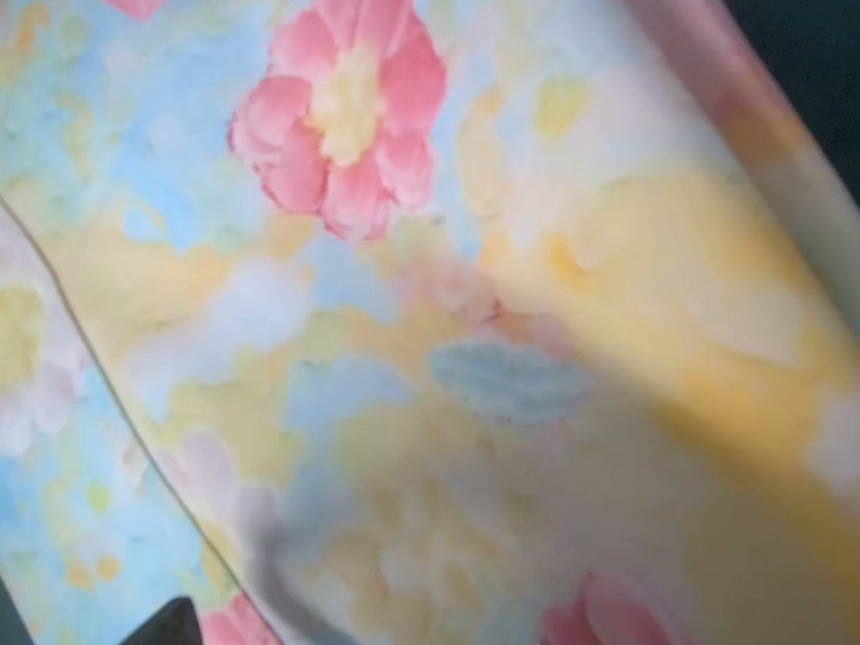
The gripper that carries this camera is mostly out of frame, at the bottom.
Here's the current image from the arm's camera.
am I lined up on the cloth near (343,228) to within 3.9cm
no
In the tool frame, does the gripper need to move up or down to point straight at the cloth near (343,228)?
up
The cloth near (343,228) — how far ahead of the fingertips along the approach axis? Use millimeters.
28mm
